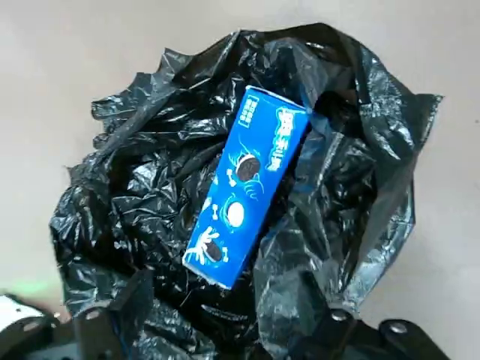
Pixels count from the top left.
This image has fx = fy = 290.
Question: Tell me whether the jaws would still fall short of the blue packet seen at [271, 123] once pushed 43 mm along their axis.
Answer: yes

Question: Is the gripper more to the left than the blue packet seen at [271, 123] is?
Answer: yes

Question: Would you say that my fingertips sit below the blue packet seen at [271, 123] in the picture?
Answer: Yes.

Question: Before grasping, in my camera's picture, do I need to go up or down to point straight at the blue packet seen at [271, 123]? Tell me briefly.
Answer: Needs to go up.

